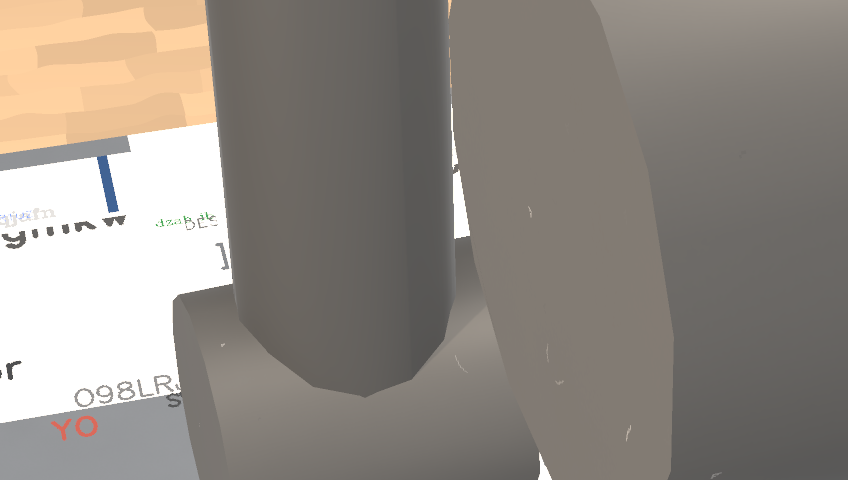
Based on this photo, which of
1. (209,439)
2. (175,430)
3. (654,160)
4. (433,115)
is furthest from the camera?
(175,430)

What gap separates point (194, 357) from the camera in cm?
77.4

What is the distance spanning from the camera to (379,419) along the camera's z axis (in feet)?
2.478

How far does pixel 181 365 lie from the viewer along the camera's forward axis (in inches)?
32.24

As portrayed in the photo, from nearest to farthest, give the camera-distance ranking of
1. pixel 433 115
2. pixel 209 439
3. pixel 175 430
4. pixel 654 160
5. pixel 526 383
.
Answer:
pixel 654 160 → pixel 526 383 → pixel 433 115 → pixel 209 439 → pixel 175 430

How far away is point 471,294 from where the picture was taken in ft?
2.540

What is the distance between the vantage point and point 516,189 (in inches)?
13.93

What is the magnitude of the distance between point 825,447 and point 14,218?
79.9 cm

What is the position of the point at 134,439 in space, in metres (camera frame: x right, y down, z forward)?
(-0.127, 0.088, 0.978)

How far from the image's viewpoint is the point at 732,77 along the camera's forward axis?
297 mm

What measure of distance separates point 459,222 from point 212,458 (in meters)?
0.322

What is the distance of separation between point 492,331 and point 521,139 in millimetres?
425

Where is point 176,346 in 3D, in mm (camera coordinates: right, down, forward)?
(-92, 39, 823)

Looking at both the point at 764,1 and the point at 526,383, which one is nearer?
the point at 764,1

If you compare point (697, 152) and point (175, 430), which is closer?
point (697, 152)

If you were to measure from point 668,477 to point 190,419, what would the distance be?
0.532 metres

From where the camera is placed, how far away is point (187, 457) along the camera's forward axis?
972 millimetres

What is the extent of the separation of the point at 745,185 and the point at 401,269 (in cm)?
43.9

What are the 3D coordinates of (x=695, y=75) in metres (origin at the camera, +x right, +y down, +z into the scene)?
(0.036, -0.022, 0.297)

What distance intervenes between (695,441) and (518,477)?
478 millimetres

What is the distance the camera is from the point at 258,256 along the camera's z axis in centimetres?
73.1

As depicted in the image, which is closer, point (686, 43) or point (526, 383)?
point (686, 43)

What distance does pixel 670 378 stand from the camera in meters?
0.299
